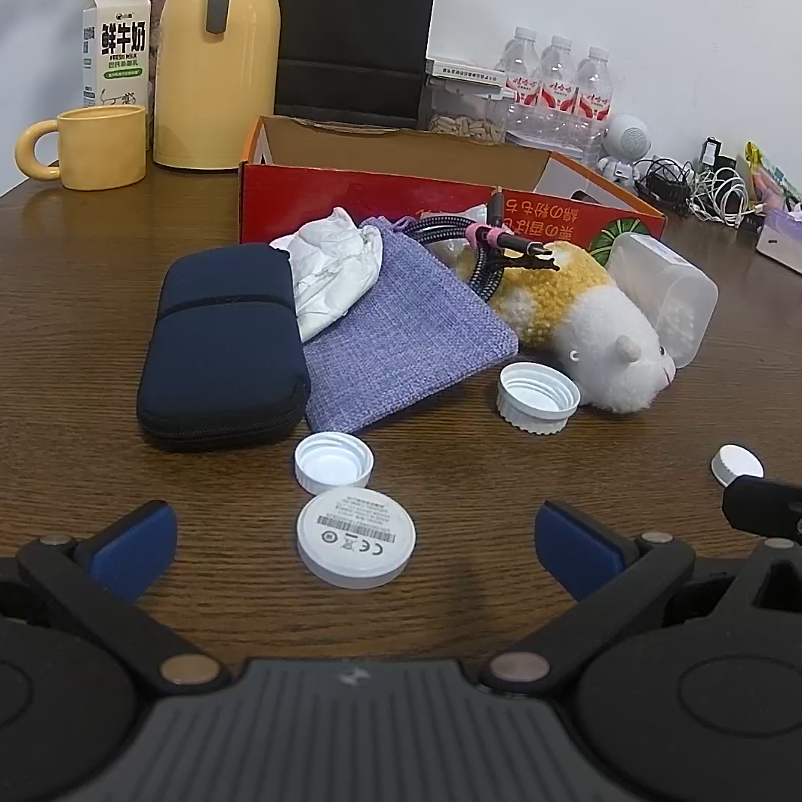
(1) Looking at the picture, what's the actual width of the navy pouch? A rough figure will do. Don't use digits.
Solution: seven centimetres
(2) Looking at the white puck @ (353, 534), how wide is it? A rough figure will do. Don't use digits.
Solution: four centimetres
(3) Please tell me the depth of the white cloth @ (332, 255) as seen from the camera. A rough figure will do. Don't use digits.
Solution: thirty-one centimetres
